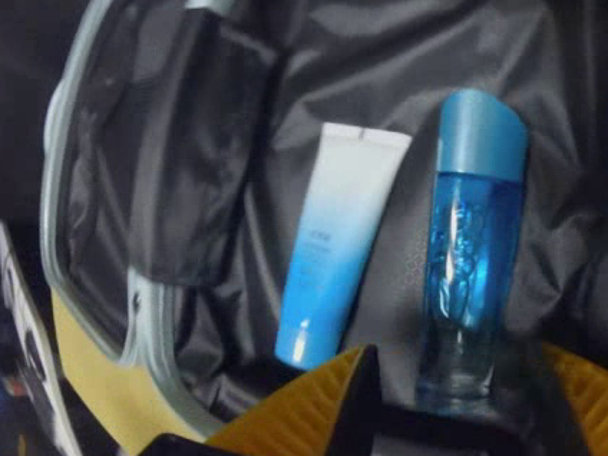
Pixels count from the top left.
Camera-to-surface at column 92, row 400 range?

45.9 centimeters

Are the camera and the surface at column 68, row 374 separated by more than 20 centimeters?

Yes

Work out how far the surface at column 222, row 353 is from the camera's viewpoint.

26.4 centimeters

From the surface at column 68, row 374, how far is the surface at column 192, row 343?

34.6 centimeters

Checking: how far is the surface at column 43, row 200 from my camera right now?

38.2 centimeters

